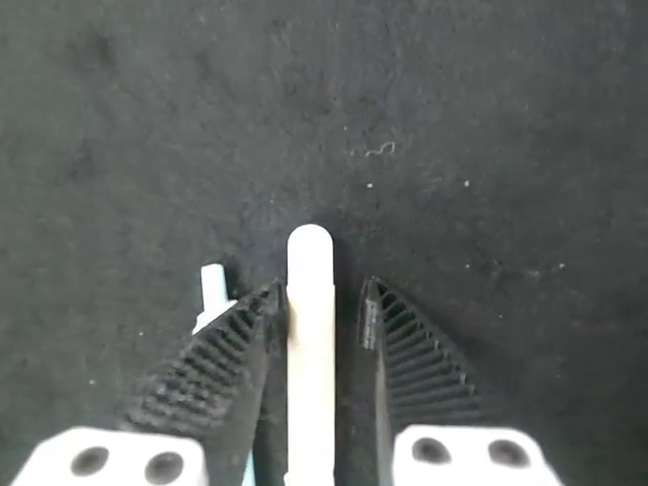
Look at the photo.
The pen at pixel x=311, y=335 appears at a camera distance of 0.120 metres.
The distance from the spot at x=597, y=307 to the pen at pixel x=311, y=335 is 0.074 metres.
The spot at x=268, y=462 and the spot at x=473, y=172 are 0.100 metres apart.
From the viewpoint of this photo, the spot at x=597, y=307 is 0.119 metres away.
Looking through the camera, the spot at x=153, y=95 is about 0.124 metres away.
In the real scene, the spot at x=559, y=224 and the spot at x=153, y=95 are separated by 0.111 metres, point to point.
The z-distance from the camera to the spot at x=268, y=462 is 0.135 metres.
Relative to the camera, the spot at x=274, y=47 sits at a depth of 0.119 metres.
